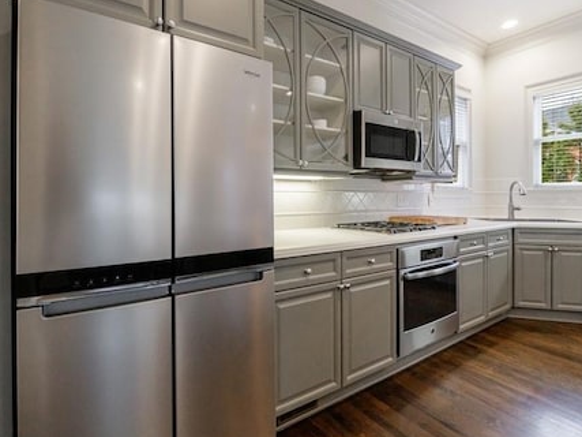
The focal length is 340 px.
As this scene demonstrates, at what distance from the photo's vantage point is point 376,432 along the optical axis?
5.92 feet

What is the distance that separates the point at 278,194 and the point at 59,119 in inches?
64.3

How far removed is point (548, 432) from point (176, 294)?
1946mm

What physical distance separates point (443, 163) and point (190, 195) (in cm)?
279

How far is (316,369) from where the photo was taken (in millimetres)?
1806

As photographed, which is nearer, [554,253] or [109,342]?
[109,342]

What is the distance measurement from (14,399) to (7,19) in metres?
1.11

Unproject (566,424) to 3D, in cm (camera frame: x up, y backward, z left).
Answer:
(-102, -197, -135)

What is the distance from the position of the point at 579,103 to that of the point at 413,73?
84.5 inches

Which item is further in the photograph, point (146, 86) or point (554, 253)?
point (554, 253)

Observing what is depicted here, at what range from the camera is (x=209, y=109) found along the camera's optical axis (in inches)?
47.0

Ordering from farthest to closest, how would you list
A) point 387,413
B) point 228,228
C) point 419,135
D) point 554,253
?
point 554,253
point 419,135
point 387,413
point 228,228

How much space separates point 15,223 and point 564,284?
161 inches

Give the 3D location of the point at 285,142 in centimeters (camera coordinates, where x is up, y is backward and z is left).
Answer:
(47, -205, 5)

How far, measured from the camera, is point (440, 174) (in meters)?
3.28

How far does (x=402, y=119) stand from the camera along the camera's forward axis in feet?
9.02

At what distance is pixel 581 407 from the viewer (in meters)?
2.13

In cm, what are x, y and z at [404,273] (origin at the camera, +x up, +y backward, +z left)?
(-33, -225, -68)

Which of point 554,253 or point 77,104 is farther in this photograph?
point 554,253

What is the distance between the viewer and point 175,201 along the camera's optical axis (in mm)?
1123

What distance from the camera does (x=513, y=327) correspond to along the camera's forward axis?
338cm

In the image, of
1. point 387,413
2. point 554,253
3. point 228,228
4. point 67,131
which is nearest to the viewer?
point 67,131

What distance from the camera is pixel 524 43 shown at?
4100mm
